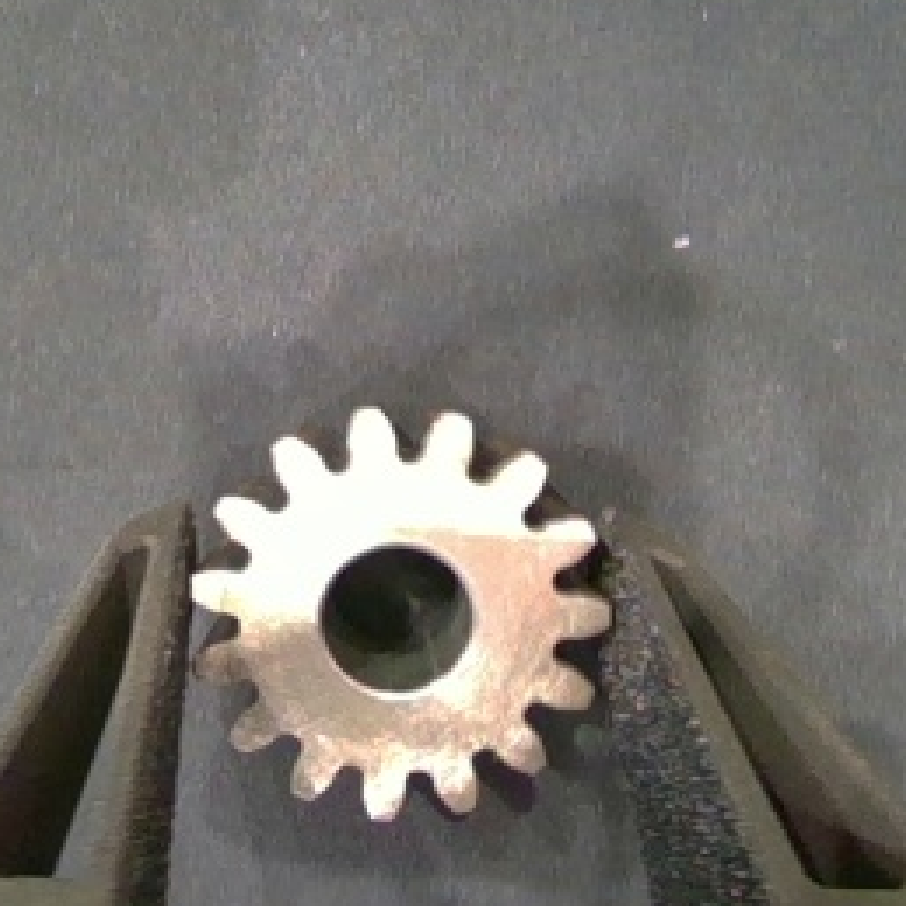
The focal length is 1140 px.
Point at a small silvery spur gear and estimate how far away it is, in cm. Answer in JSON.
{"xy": [425, 676], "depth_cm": 12.1}
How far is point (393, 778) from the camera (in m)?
0.120
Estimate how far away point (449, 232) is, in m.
0.128
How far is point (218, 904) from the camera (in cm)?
14.5
